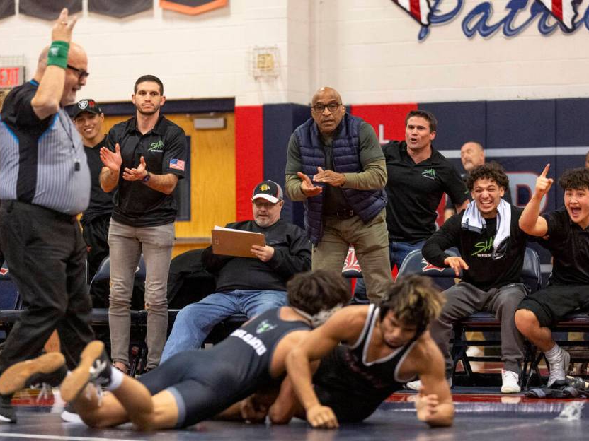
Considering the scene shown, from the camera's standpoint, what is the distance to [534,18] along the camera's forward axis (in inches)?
777

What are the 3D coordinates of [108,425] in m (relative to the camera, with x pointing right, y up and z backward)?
(-0.86, -0.95, -10.01)

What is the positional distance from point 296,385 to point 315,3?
38.6ft

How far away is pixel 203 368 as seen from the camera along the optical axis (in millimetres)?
9803

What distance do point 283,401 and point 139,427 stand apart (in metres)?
0.86

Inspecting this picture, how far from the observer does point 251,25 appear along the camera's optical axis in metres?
20.8

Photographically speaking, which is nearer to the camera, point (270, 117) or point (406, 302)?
point (406, 302)

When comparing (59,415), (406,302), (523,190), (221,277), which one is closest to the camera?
(406,302)

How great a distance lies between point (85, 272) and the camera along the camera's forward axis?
10.6 m

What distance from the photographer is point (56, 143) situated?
10039 mm

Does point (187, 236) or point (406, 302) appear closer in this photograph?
point (406, 302)

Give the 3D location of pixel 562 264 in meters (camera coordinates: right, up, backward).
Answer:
(1.65, -0.27, -13.36)

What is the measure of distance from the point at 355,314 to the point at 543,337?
3.24 metres

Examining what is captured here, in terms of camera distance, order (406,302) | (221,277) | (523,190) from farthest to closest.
(523,190), (221,277), (406,302)

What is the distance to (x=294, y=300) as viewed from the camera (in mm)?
10608

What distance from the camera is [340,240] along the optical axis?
541 inches

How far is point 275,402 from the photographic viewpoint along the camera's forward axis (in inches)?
413

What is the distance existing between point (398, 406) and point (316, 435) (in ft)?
8.59

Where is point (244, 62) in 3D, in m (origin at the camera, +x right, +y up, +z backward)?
(-0.48, 1.53, -21.03)

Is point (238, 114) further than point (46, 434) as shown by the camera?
Yes

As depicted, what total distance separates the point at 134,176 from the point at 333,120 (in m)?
1.29

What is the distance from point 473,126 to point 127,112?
4.02 meters

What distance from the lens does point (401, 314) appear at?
931cm
